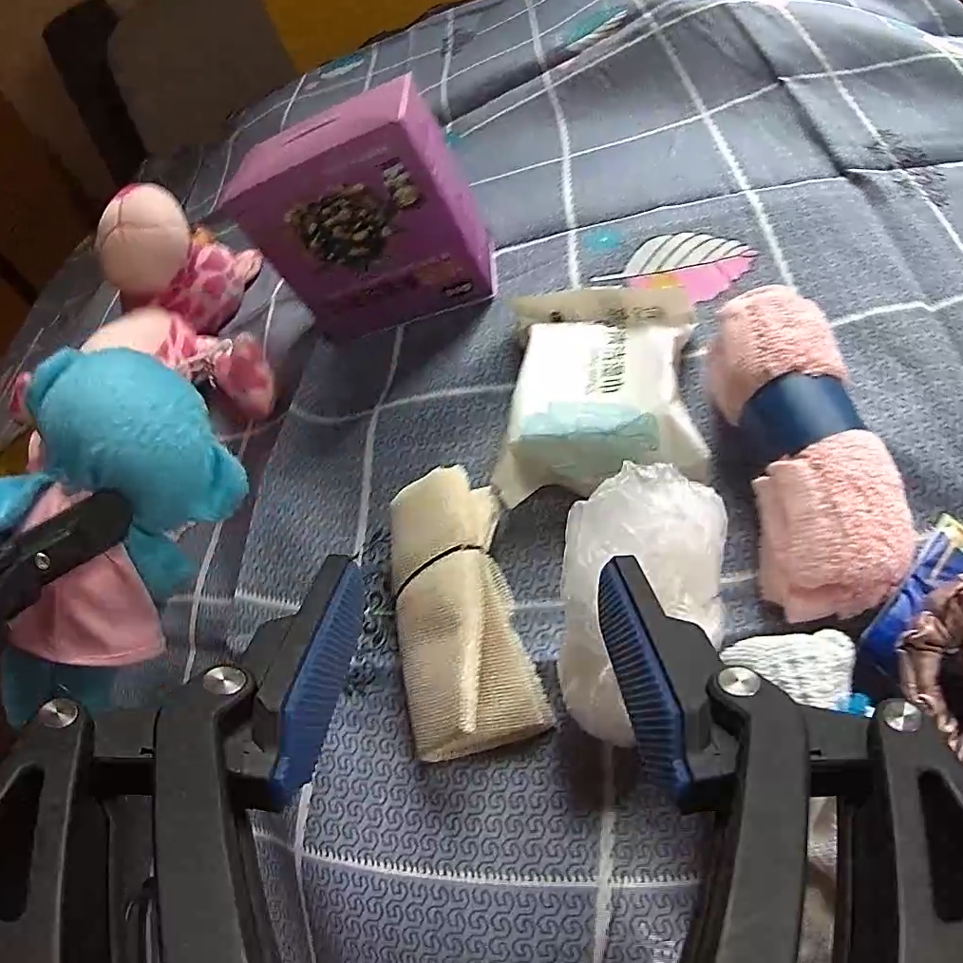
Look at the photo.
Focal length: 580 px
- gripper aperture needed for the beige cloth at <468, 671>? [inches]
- Around 1.6 in across.
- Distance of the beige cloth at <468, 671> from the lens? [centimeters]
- Roughly 17.4 cm from the viewpoint.
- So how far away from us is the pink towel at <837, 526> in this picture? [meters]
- Somewhere near 0.142 m.
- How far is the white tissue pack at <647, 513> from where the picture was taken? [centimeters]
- Depth: 16.4 cm.
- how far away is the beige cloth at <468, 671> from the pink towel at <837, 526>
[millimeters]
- They're about 121 mm apart.
